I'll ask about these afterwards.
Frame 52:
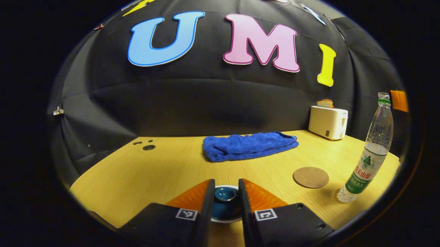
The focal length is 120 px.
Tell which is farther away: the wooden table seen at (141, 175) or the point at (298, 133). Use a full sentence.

Measured from the camera, the farther of the wooden table seen at (141, 175) and the point at (298, 133) is the point at (298, 133).

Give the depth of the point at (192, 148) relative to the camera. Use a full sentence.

The point at (192, 148) appears at a camera distance of 0.434 meters.

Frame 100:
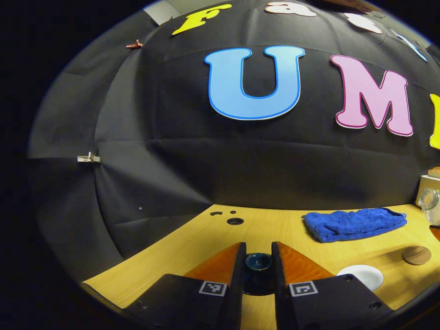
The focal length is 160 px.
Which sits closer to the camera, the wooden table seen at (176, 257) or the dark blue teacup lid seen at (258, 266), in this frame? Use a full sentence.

Of the wooden table seen at (176, 257) and the dark blue teacup lid seen at (258, 266), the shallower in depth is the dark blue teacup lid.

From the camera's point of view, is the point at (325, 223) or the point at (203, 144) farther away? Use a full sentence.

For the point at (203, 144) versus the point at (325, 223), the deeper object is the point at (203, 144).

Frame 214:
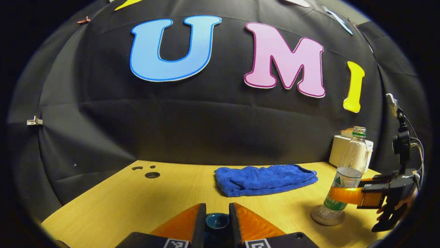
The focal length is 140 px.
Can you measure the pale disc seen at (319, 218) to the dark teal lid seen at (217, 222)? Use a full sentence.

From the pale disc seen at (319, 218) to the dark teal lid seen at (217, 222) it is 0.236 meters.

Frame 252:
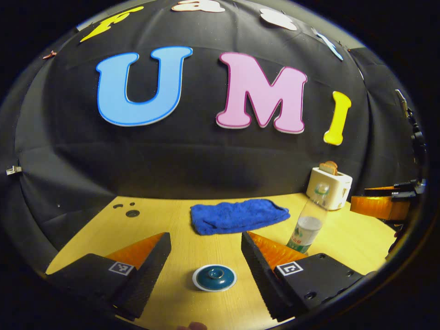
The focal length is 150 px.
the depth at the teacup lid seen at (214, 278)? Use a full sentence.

The teacup lid seen at (214, 278) sits 0.190 meters from the camera.

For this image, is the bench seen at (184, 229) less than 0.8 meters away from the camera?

yes

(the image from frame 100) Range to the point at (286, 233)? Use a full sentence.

Seen from the camera, the point at (286, 233) lies at a depth of 0.363 meters.

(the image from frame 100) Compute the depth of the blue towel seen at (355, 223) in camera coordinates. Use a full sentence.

The blue towel seen at (355, 223) appears at a camera distance of 0.275 meters.

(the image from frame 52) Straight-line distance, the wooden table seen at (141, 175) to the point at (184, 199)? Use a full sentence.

The straight-line distance between the wooden table seen at (141, 175) and the point at (184, 199) is 0.228 meters.

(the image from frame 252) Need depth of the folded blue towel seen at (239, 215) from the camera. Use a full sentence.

Seen from the camera, the folded blue towel seen at (239, 215) lies at a depth of 0.455 meters.

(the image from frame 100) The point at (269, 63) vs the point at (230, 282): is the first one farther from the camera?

yes

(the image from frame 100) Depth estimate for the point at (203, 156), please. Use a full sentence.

The point at (203, 156) lies at roughly 0.541 meters from the camera.

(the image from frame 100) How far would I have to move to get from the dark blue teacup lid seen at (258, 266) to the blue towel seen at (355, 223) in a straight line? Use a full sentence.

The blue towel seen at (355, 223) lies at a distance from the dark blue teacup lid seen at (258, 266) of about 0.379 meters.

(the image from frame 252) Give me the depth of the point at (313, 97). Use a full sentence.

The photo places the point at (313, 97) at a depth of 0.428 meters.

